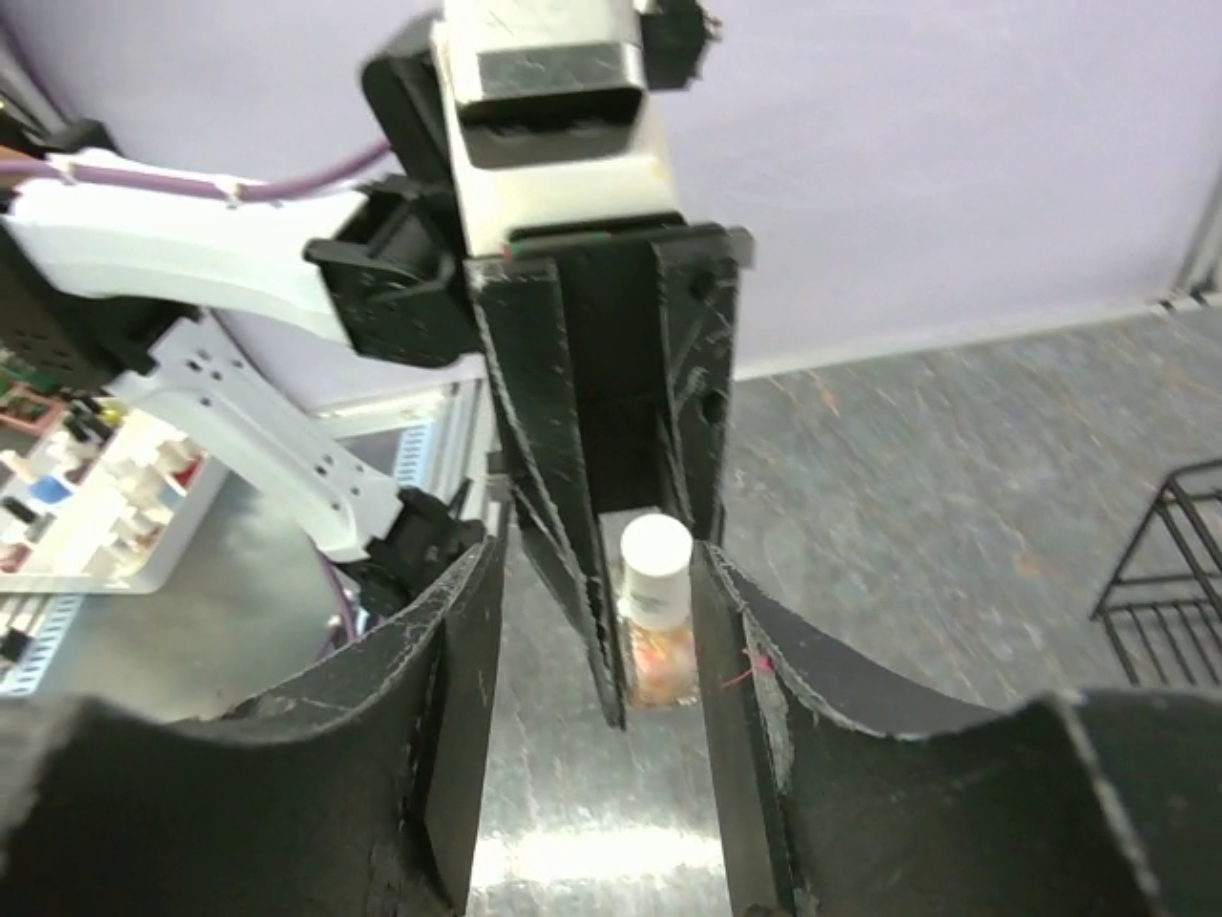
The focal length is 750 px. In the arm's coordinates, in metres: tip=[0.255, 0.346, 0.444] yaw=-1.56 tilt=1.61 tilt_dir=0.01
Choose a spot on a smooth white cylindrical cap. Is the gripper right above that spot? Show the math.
Smooth white cylindrical cap: at (655, 545)
Going straight down, the gripper lands at: (640, 683)
Gap right in the picture ≈ 0.010 m
Gap up in the picture ≈ 0.012 m
Picture right, in the arm's axes = (cos(yaw), sin(yaw)) = (cos(-1.56), sin(-1.56)) = (0.011, -1.000)
Picture up, in the arm's axes = (-sin(yaw), cos(yaw)) = (1.000, 0.011)
Move = gap right · picture right + gap up · picture up = 0.010 · (0.011, -1.000) + 0.012 · (1.000, 0.011) = (0.012, -0.010) m
New position = tip + move = (0.255, 0.346) + (0.012, -0.010) = (0.267, 0.336) m
Length of the move = √(0.012² + (-0.010)²) = 0.016 m
Lined up (within 0.02 m)? 0.016 < 0.02, so yes
